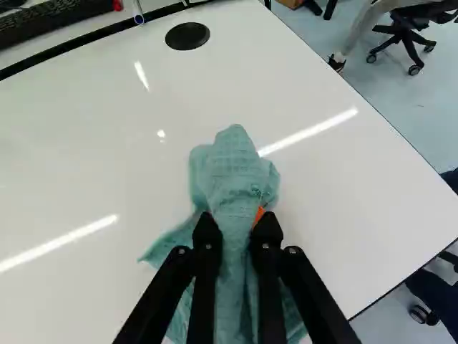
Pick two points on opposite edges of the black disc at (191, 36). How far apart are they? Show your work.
True span ≈ 9.0 cm
Endpoints: (165, 36), (209, 36)
Apparent span = 209 - 165 = 44 px
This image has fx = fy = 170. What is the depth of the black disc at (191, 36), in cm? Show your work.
Distance from the camera = focal length * true span / apparent span = 170 * 9.0 / 44 = 34.8 cm
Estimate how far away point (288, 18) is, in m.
1.673
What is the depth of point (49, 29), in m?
0.356
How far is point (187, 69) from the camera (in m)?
0.307
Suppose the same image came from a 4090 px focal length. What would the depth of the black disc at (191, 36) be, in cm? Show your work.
Distance from the camera = focal length * true span / apparent span = 4090 * 9.0 / 44 = 836.6 cm
